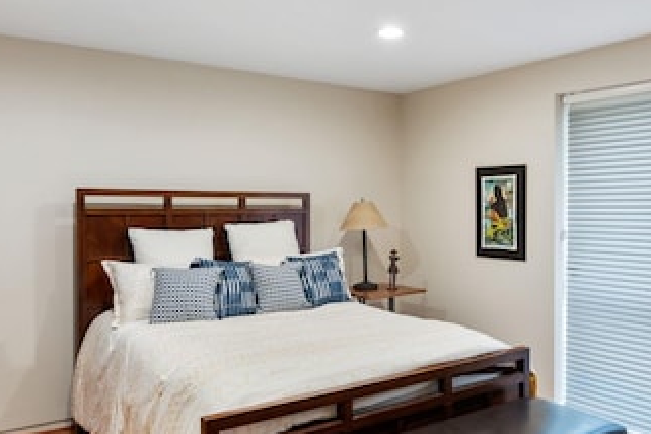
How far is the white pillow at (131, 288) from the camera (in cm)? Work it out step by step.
Opposite edges: (128, 261), (128, 324)
Real size ≈ 33.9 cm
Size in pixels = 324 - 261 = 63 px
Focal length ≈ 600 px
Distance from the camera = focal length × real size / size in pixels = 600 × 33.9 / 63 = 322.9 cm
